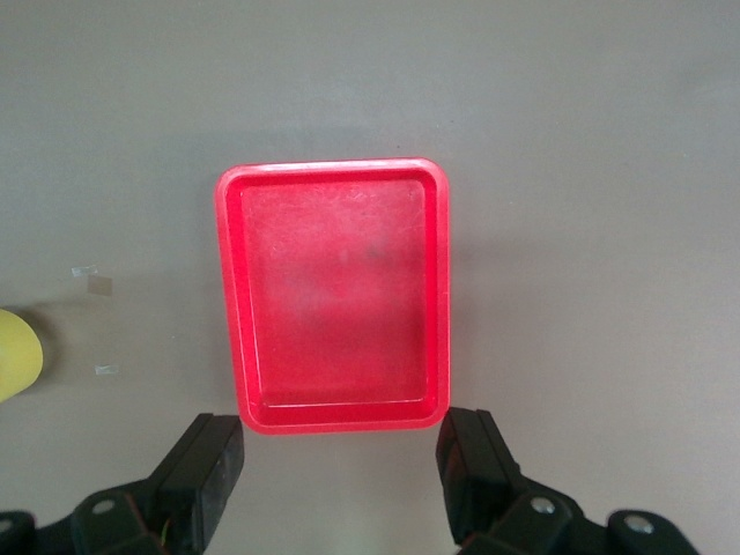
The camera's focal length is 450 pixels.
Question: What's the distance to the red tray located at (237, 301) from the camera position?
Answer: ~53 cm

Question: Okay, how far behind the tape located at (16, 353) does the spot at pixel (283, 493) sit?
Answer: ~11 cm

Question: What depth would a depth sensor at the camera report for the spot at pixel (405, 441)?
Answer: ~60 cm

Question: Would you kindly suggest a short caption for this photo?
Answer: Red tray between black gripper fingers

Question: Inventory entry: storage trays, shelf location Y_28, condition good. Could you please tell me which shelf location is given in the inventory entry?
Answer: The shelf location given is Y_28.

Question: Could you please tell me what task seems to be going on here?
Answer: The gripper seems to be positioned to pick up or move a container.

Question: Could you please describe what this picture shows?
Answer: A shallow red rectangular tray lies on a plain grey surface near two black gripper fingers, with a rounded yellow object partly visible at the left edge.

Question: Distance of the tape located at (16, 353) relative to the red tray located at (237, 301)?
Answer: ~26 cm

